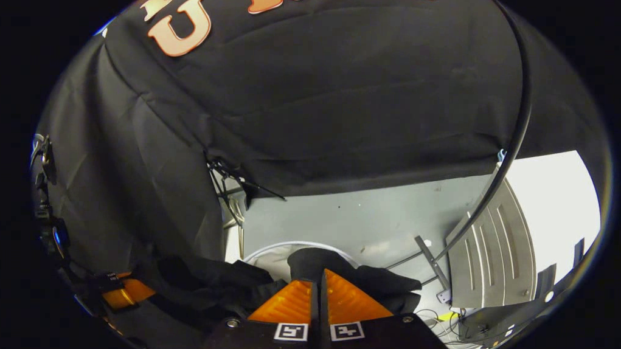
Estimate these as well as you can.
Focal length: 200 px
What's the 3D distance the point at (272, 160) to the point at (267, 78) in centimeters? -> 50.0 centimeters
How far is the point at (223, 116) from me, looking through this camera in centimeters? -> 81.3 centimeters
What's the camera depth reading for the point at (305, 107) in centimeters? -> 75.7 centimeters
